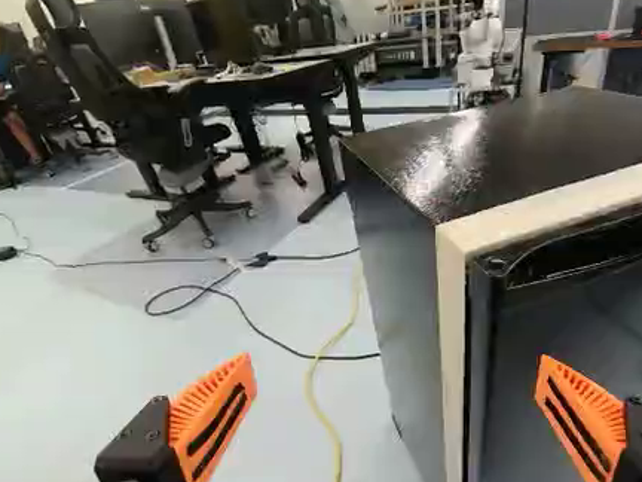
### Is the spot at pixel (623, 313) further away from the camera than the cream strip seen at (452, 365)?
No.

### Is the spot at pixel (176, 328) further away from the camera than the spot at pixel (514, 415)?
Yes.

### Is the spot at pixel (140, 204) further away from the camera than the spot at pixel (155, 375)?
Yes.

